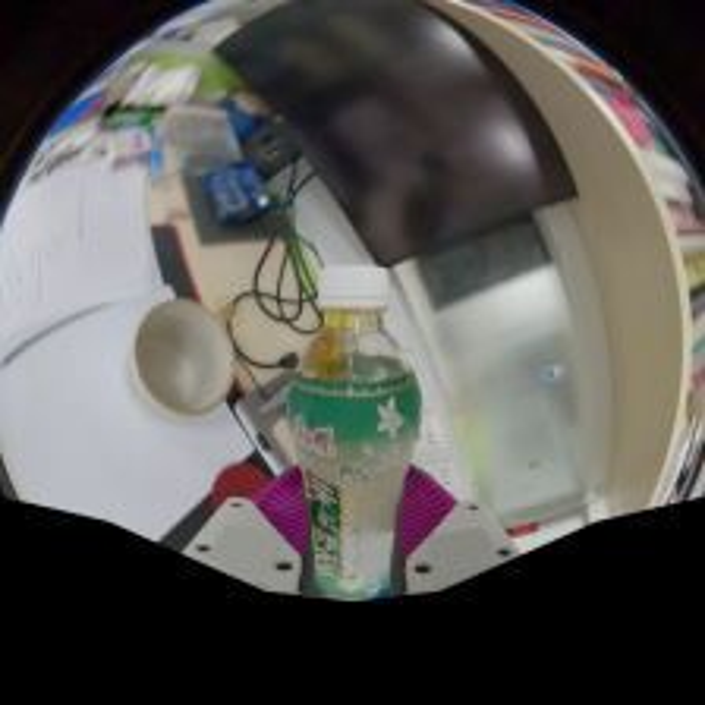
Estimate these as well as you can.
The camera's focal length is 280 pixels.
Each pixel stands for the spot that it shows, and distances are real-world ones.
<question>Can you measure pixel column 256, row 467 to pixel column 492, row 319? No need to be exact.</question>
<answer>0.40 m.</answer>
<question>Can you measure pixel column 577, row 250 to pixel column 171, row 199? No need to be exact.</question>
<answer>0.59 m.</answer>
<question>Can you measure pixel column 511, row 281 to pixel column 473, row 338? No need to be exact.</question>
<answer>0.11 m.</answer>
